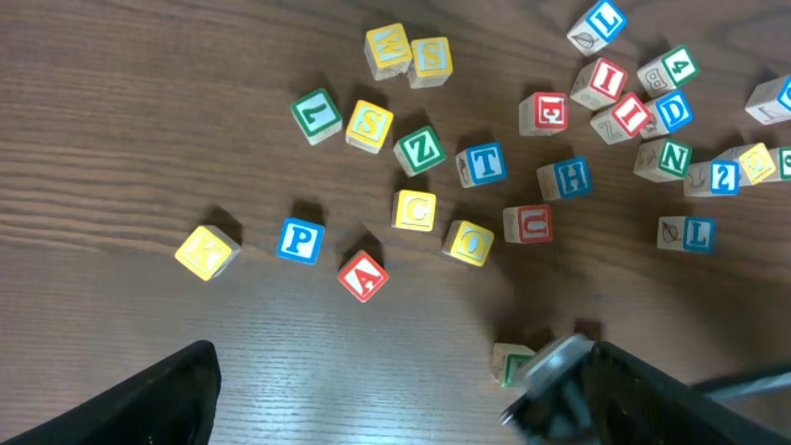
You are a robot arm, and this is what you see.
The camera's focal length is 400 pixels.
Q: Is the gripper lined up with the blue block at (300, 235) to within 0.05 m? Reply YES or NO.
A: NO
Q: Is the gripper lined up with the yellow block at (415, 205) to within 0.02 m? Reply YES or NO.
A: NO
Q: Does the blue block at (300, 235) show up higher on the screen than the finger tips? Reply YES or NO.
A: YES
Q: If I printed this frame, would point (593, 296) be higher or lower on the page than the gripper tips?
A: higher
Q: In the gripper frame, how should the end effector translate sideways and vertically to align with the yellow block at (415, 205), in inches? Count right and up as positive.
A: [0.5, -2.2]
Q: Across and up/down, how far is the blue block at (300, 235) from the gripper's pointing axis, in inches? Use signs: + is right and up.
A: [-2.9, -2.8]
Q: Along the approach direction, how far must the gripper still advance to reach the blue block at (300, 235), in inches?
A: 7.9
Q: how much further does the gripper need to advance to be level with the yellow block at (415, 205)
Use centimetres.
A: 22.2
